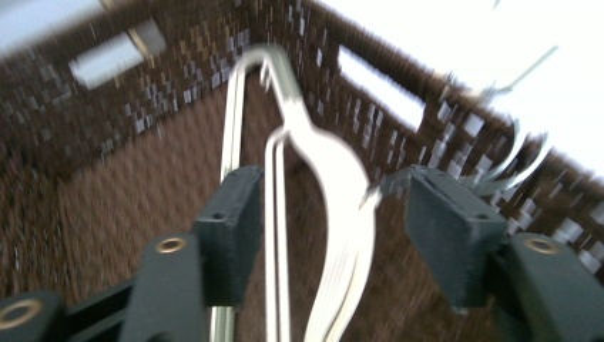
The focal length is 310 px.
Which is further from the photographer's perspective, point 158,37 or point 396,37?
point 396,37

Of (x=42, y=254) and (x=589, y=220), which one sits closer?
(x=589, y=220)

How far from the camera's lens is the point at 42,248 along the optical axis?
237 mm

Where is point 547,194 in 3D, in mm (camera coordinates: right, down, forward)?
(103, 10, 128)

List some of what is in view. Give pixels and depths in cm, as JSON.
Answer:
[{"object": "basket", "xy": [304, 213], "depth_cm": 25.0}]

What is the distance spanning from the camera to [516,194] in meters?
0.14

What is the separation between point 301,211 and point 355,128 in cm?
8.1

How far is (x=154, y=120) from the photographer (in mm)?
322

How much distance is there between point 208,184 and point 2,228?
0.465 feet

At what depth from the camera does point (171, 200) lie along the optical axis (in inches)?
10.90

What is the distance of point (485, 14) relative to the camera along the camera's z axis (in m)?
0.33

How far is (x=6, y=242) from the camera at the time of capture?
0.21 metres

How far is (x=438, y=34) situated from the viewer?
32.9 cm

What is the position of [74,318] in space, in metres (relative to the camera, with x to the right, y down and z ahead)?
(-0.045, 0.029, 0.061)

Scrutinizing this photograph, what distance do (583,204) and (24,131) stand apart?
0.37 m

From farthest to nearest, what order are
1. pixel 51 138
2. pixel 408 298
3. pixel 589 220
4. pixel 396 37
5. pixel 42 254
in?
1. pixel 396 37
2. pixel 51 138
3. pixel 42 254
4. pixel 408 298
5. pixel 589 220

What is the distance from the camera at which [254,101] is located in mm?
319

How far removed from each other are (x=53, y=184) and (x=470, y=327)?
14.53 inches
